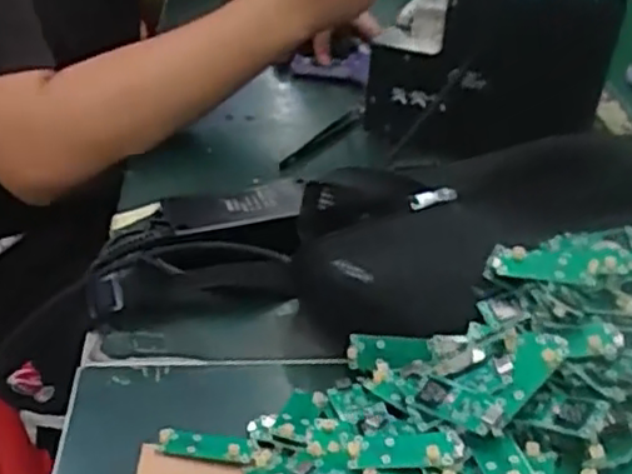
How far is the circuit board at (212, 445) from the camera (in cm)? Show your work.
Edge pixels: (157, 440), (254, 454)
True size ≈ 5.0 cm
Size in pixels = sqrt((254 - 157)^2 + (454 - 440)^2) = 98 px
Focal length ≈ 810 px
Distance from the camera = focal length * true size / size in pixels = 810 * 5.0 / 98 = 41.3 cm
